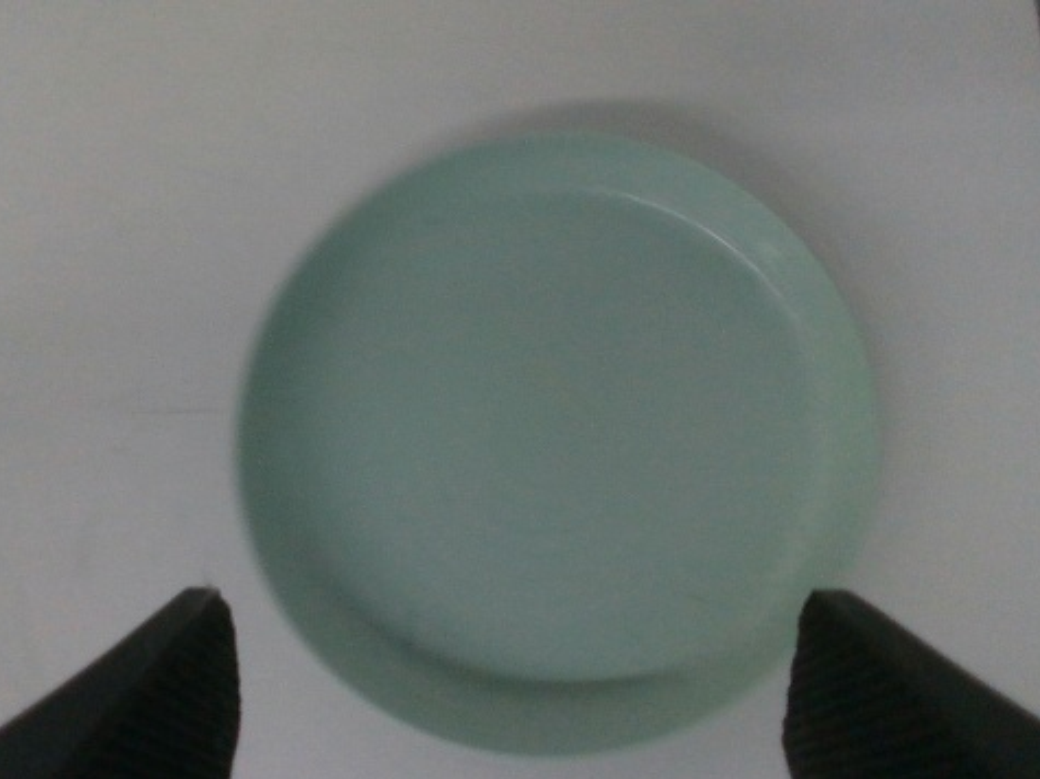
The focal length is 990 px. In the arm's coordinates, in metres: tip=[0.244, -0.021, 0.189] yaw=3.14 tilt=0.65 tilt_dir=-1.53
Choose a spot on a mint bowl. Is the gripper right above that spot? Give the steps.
Mint bowl: pixel (552, 427)
Spot straight below the gripper: (507, 687)
Error right in the picture ≈ 0.015 m
Error up in the picture ≈ 0.075 m
Picture right, in the arm's axes = (cos(yaw), sin(yaw)) = (cos(3.14), sin(3.14)) = (-1.000, 0.002)
Picture up, in the arm's axes = (-sin(yaw), cos(yaw)) = (-0.002, -1.000)
Move = error right * picture right + error up * picture up = 0.015 * (-1.000, 0.002) + 0.075 * (-0.002, -1.000) = (-0.015, -0.075) m
Target = tip + move = (0.244, -0.021) + (-0.015, -0.075) = (0.229, -0.096) m
Length of the move = sqrt((-0.015)^2 + (-0.075)^2) = 0.076 m
Lined up (within 0.02 m)? 0.076 >= 0.02, so no
